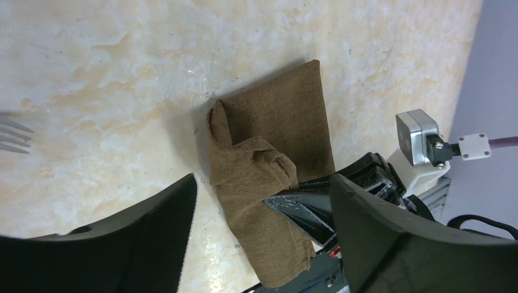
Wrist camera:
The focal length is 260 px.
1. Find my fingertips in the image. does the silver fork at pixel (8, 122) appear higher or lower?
In the image, the silver fork at pixel (8, 122) appears higher than the fingertips.
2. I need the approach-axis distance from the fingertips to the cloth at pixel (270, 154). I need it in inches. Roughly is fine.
The remaining forward travel before the fingers are even with the cloth at pixel (270, 154) is 3 in.
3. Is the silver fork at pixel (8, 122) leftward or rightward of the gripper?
Measured against the claw, the silver fork at pixel (8, 122) lies left.
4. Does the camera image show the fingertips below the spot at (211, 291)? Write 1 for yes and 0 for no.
0.
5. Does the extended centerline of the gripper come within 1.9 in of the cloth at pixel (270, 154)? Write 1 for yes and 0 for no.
0
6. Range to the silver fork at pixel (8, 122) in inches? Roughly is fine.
The silver fork at pixel (8, 122) is at a depth of 7 in.
